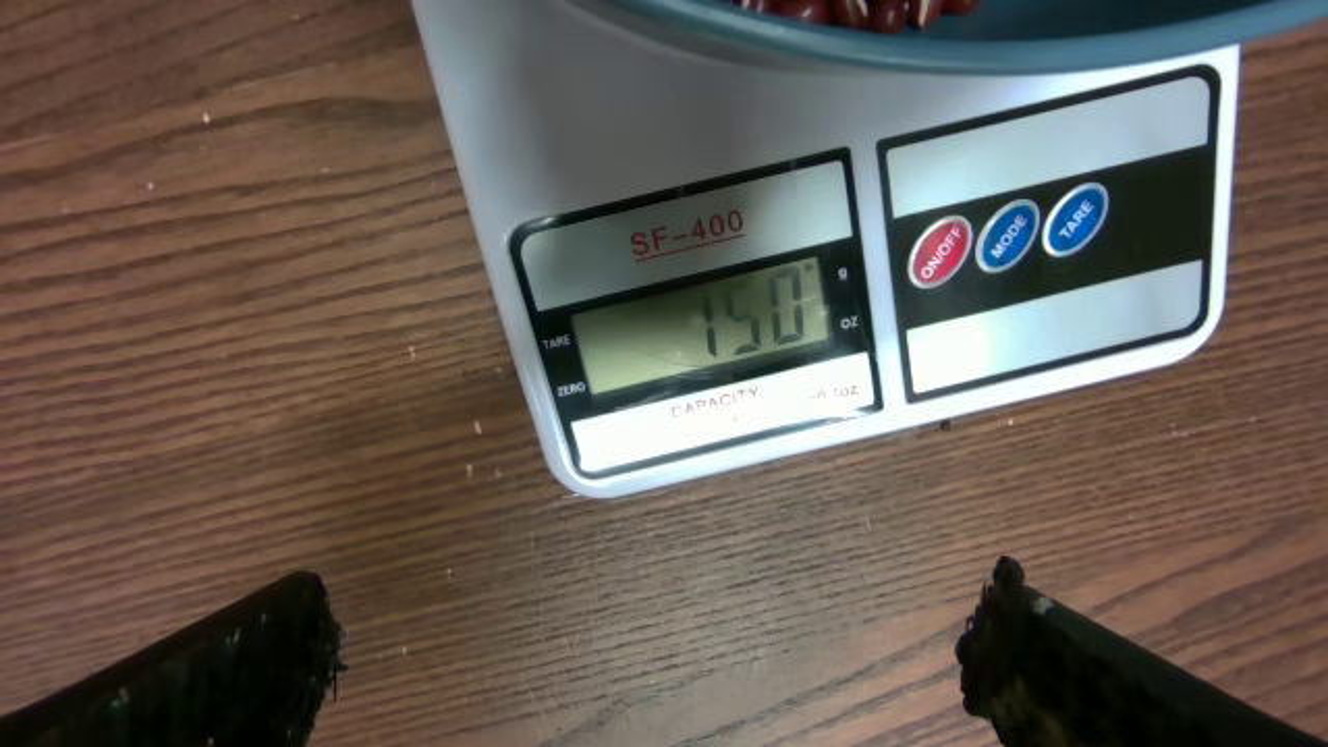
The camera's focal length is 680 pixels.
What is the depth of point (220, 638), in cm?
7.3
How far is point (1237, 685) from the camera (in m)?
0.183
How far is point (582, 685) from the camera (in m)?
0.174
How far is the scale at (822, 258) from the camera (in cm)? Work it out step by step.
True size ≈ 15.7 cm
Opposite edges: (479, 243), (1223, 284)
Apparent size = √((1223 - 479)² + (284 - 243)²) = 745 px
Distance from the camera = focal length × true size / apparent size = 680 × 15.7 / 745 = 14.3 cm
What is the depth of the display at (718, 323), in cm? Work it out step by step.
True size ≈ 5.1 cm
Opposite edges: (582, 357), (822, 298)
Apparent size = √((822 - 582)² + (357 - 298)²) = 247 px
Distance from the camera = focal length × true size / apparent size = 680 × 5.1 / 247 = 14.0 cm
